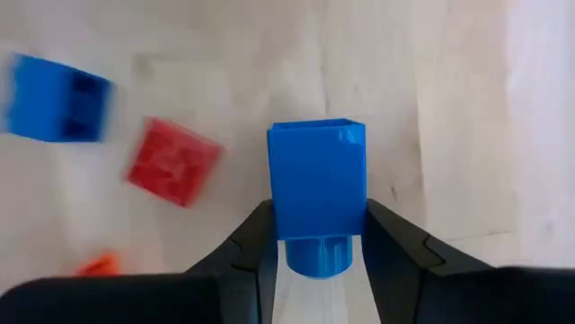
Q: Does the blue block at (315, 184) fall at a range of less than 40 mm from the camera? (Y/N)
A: N
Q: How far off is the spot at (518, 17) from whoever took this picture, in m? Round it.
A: Around 0.15 m.
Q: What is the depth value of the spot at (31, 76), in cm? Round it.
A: The depth is 11 cm.
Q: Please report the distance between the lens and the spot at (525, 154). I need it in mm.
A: Its depth is about 153 mm.
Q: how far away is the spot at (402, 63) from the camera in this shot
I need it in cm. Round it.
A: It's 15 cm away.
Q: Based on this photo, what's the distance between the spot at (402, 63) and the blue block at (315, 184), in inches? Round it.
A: Around 4 in.
